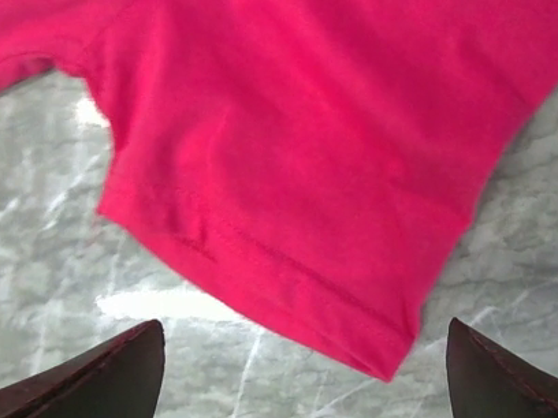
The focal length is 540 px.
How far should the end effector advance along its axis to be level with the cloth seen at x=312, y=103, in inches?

4.0 in.

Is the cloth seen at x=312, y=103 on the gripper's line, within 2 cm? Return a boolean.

True

